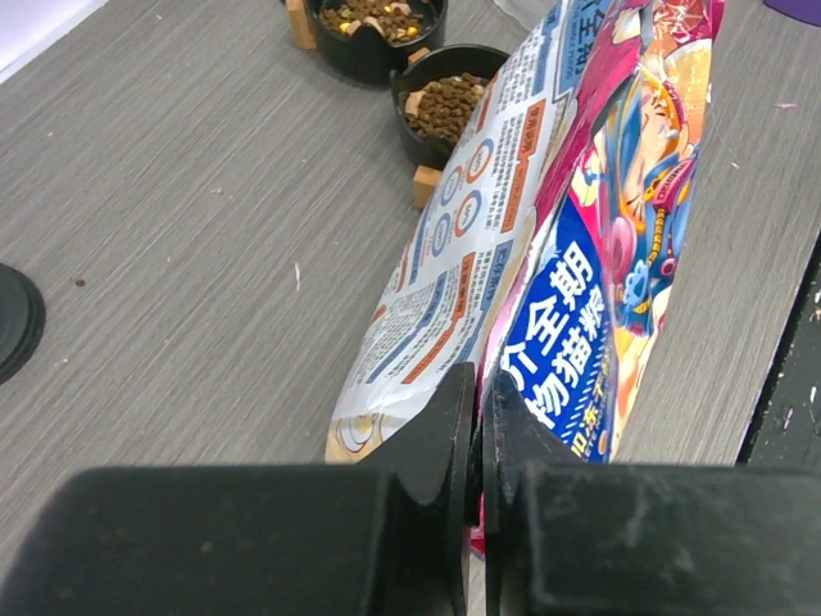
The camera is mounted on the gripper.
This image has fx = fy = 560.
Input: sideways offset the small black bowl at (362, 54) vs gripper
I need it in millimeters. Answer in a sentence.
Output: The side offset from the fingertips to the small black bowl at (362, 54) works out to 106 millimeters left.
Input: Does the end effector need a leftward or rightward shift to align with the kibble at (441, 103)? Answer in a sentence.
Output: For alignment with the kibble at (441, 103), the direction of travel is left.
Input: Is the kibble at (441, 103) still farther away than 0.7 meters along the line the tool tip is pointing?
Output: no
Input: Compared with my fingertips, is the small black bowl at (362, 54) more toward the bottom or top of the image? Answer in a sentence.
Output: The small black bowl at (362, 54) is closer to the top edge than the fingertips.
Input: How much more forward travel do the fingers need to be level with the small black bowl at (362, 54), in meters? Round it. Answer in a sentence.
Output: The fingertips would come level with the small black bowl at (362, 54) after a forward move of 0.42 meters.
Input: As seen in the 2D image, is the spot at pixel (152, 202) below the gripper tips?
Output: No.
